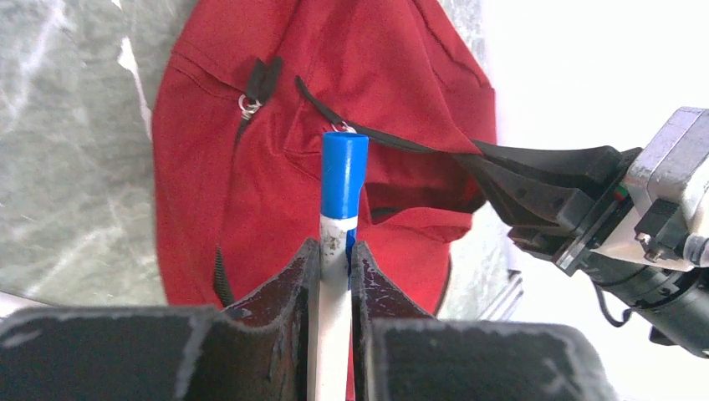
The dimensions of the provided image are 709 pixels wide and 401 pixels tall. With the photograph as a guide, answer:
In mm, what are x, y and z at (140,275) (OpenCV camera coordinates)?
(-144, 49, 242)

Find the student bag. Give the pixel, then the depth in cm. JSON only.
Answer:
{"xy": [217, 159], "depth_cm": 22.1}

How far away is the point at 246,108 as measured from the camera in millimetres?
241

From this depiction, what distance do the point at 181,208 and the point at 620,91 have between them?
686 mm

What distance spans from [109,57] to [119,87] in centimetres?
1.9

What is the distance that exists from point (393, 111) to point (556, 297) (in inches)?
26.38

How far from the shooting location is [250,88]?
246 mm

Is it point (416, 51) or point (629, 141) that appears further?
point (629, 141)

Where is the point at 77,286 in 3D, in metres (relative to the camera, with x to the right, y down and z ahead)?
(-0.167, 0.051, 0.216)

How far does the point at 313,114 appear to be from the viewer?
0.833 feet

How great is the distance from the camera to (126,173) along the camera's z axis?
23.6 cm

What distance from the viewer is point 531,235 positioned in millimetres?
251

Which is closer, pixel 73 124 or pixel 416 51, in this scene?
pixel 73 124

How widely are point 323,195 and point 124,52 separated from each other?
0.201 m

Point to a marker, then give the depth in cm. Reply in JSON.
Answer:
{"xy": [344, 171], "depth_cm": 12.5}

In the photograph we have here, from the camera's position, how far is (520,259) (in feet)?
2.542

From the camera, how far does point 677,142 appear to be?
0.143 m

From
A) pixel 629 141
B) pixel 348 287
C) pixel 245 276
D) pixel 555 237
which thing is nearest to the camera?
pixel 348 287

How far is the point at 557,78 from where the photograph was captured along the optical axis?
2.107ft
